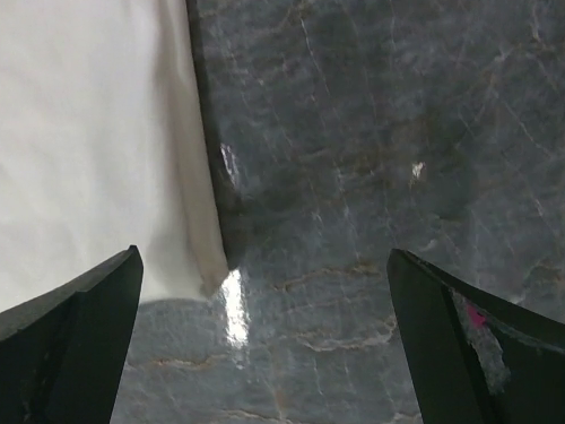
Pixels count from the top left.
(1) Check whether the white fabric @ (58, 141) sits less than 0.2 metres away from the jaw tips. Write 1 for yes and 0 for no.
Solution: 1
